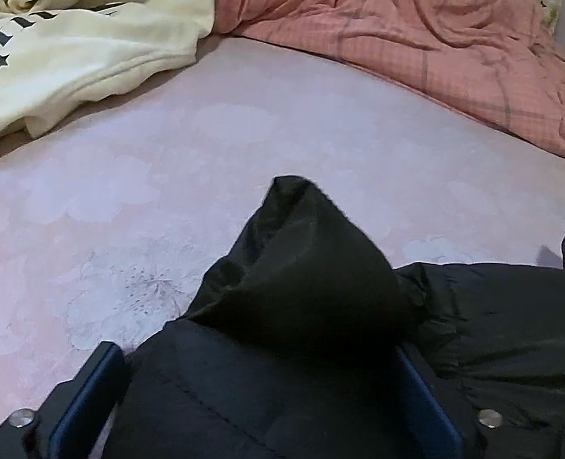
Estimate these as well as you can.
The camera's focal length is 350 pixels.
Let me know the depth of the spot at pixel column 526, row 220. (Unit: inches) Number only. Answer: 9.4
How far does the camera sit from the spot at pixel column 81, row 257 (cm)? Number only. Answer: 14.5
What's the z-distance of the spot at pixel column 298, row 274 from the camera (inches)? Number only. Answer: 3.8
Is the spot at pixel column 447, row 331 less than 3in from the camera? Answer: No.
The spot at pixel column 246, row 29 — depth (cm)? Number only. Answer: 47.1
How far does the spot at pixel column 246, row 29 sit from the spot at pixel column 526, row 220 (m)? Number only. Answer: 0.453
